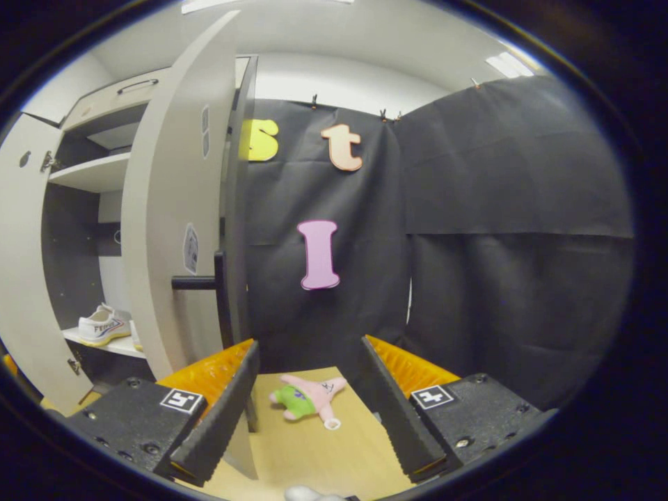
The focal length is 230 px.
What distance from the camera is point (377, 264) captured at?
990mm

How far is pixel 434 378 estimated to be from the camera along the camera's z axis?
85 mm

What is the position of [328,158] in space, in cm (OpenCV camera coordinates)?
(-1.0, -46.7, 92.1)

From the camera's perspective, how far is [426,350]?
34.96 inches

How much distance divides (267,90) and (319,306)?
4.030 ft

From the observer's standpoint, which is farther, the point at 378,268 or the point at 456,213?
the point at 378,268

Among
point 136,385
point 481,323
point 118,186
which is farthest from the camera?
point 481,323

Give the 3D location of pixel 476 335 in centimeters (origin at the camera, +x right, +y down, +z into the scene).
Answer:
(55.5, 34.7, 65.8)

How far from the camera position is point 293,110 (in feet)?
2.841

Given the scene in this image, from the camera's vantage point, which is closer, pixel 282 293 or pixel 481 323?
pixel 481 323

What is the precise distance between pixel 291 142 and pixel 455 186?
71.5cm

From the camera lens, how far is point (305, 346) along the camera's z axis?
0.914 metres

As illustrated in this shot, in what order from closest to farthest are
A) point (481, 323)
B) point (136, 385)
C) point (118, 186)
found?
point (136, 385) → point (118, 186) → point (481, 323)

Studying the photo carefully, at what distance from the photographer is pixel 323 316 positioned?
93.7 cm

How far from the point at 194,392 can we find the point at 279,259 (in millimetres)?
827

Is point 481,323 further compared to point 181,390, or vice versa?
point 481,323

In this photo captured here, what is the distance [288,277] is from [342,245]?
0.901 feet

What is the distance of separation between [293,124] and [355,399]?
1.312 meters

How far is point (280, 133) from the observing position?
854mm

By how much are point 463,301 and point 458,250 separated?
21.8 centimetres

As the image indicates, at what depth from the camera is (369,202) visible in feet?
3.203

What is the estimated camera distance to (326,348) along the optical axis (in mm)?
948

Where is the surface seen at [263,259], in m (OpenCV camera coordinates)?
(-0.280, 0.039, 0.856)
